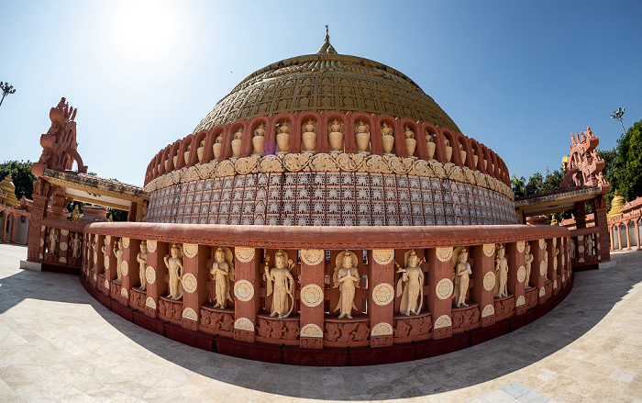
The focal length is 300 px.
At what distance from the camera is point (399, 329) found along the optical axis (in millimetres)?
4270

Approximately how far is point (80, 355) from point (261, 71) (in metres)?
14.9

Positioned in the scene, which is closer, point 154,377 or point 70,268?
point 154,377

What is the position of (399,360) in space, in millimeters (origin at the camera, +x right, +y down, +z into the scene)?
(1092, 2210, 4176)

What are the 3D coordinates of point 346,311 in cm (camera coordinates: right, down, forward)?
(35, 155, 421)

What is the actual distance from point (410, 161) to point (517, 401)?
6100mm

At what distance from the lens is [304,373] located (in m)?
3.86

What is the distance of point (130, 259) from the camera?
5.62 meters

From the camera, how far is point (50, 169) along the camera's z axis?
409 inches

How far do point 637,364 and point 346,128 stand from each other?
684 centimetres

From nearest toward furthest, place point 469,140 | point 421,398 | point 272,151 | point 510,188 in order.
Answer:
point 421,398 → point 272,151 → point 469,140 → point 510,188

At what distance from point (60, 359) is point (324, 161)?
6.14m

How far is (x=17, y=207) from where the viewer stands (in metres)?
24.6

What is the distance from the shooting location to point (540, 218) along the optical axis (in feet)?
57.3

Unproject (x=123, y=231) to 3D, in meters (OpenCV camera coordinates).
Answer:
(-3.69, 0.56, 5.59)

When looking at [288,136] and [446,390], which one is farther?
[288,136]

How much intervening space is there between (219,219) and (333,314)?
16.9 ft

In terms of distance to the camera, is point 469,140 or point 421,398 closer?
point 421,398

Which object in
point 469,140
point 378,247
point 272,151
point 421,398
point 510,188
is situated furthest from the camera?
point 510,188

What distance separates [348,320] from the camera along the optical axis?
4.12 meters

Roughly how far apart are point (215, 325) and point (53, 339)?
7.87 feet

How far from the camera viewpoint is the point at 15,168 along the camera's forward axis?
132ft

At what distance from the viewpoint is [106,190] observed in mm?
11227
